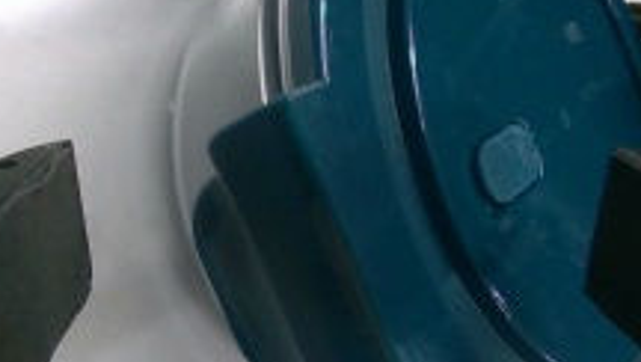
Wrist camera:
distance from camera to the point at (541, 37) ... 14.6 centimeters
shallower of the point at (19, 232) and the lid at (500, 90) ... the point at (19, 232)
